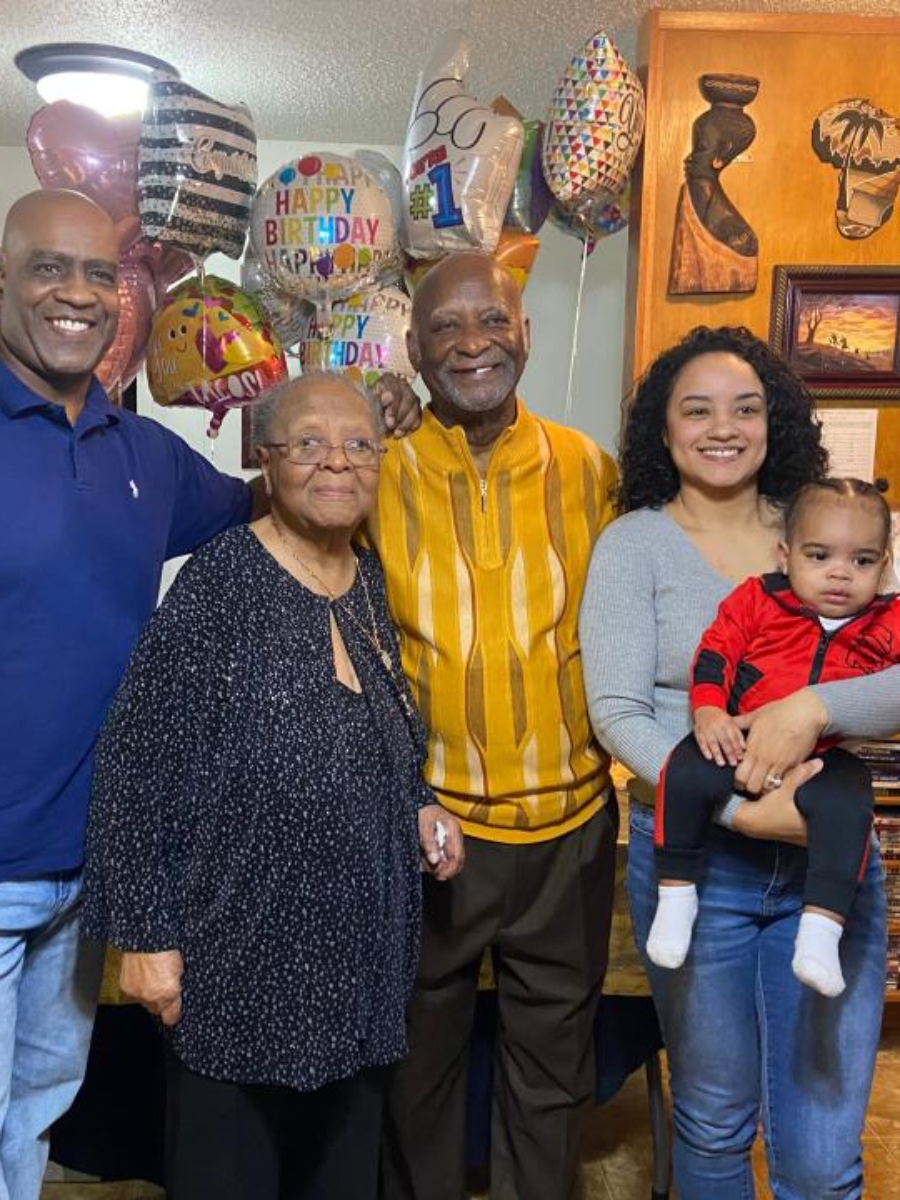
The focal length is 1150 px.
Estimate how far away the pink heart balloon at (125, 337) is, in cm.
222.3
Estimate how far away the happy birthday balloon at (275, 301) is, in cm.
222.7
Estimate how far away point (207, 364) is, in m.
2.104
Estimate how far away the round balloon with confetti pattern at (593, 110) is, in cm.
228.7
